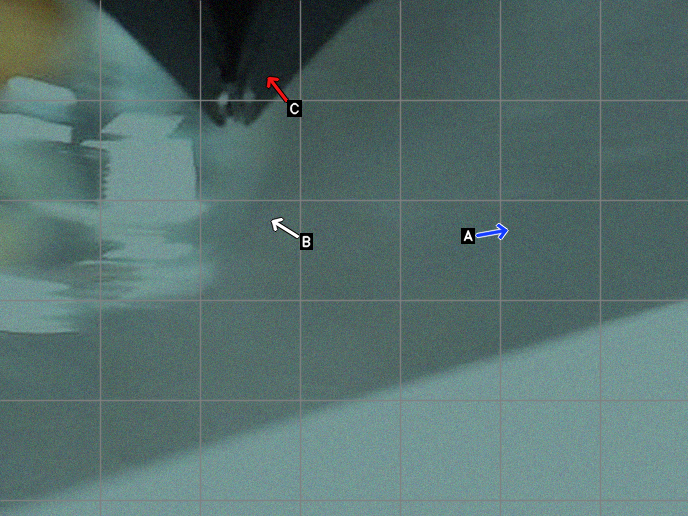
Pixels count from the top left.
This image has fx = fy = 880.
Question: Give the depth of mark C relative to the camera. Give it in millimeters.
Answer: ~112 mm.

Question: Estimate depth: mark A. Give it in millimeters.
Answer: ~656 mm.

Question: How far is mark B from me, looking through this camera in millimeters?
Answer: ~606 mm.

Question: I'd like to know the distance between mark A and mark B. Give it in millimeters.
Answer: ~172 mm.

